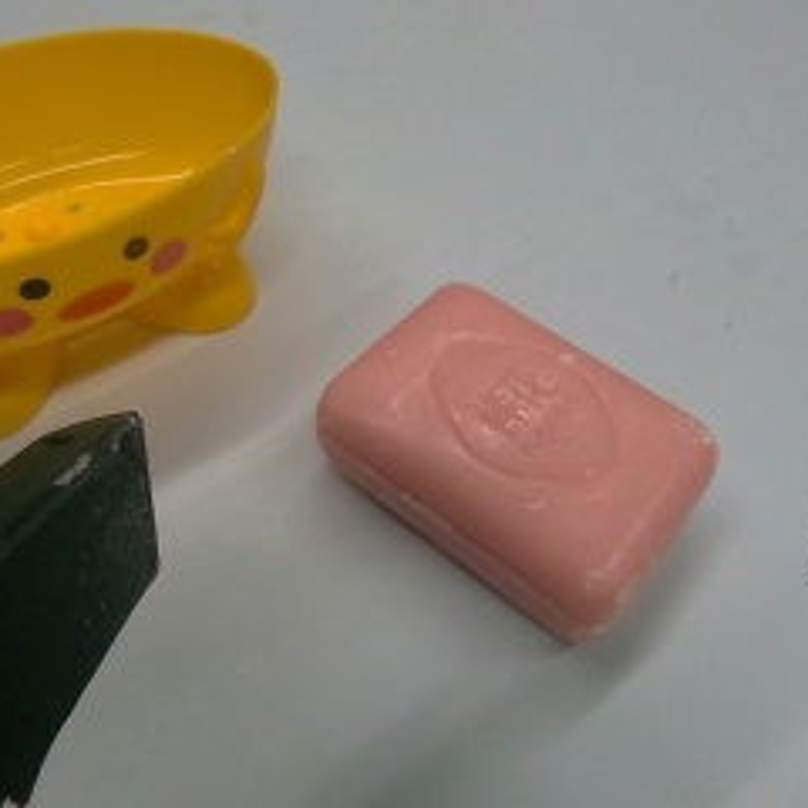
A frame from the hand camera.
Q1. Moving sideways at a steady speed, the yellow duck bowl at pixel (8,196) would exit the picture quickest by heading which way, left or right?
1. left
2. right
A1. 1.

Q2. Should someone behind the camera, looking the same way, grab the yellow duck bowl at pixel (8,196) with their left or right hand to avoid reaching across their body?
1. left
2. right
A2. 1.

